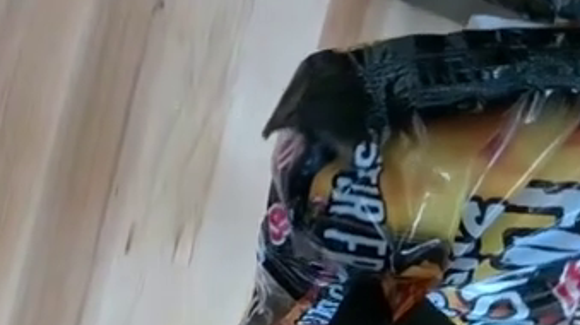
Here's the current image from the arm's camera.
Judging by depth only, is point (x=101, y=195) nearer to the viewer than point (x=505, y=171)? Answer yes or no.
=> No
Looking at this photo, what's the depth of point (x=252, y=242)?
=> Approx. 34.0 centimetres
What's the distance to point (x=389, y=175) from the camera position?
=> Approx. 8.6 centimetres
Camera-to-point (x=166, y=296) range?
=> Approx. 32.1 centimetres
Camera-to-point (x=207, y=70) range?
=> Approx. 32.6 centimetres
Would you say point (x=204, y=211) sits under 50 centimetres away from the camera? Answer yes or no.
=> Yes
